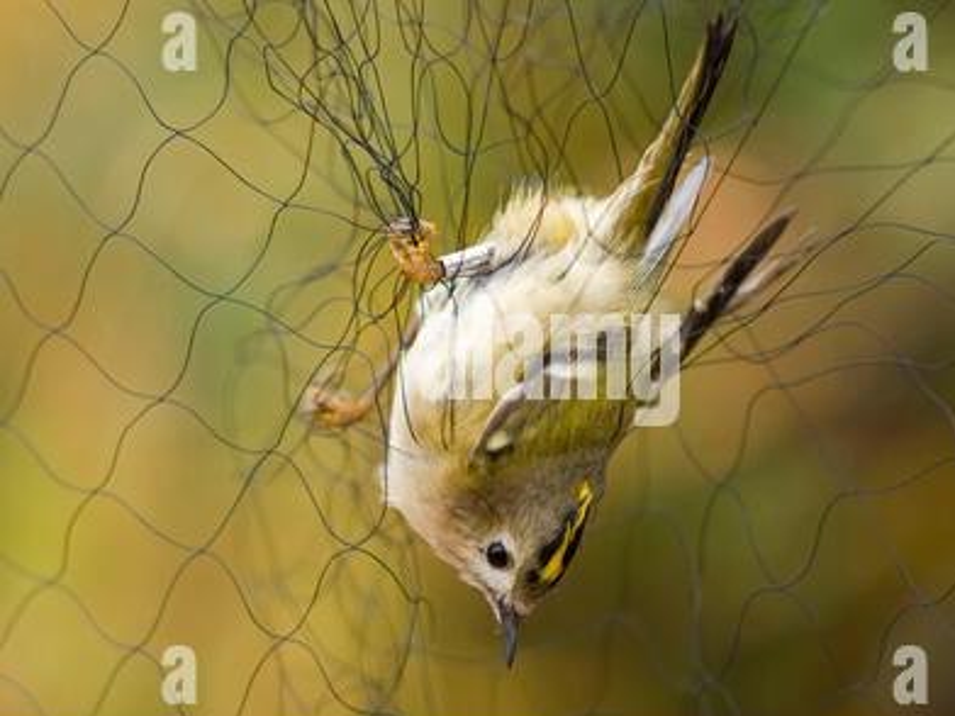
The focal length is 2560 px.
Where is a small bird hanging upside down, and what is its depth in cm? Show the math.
Position in the image: (512, 432)
Edges: (434, 549), (732, 23)
Size in the image = √((732 − 434)² + (549 − 23)²) = 605 px
Physical size ≈ 7.9 cm
Depth = focal length × physical size ÷ size in the image = 2560 × 7.9 ÷ 605 = 33.4 cm
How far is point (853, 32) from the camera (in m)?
0.427
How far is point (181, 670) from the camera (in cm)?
42.6
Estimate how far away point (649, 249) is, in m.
0.334
